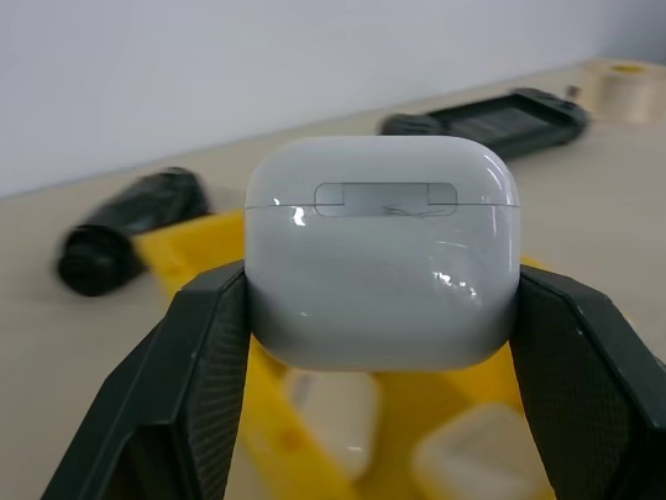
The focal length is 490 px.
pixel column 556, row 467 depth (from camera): 73 mm.
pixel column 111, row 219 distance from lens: 350 mm.
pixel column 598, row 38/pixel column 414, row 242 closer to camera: Pixel column 414, row 242.
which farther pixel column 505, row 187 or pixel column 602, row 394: Pixel column 505, row 187.
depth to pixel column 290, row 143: 94 mm.
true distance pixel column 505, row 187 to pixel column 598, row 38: 927 mm.
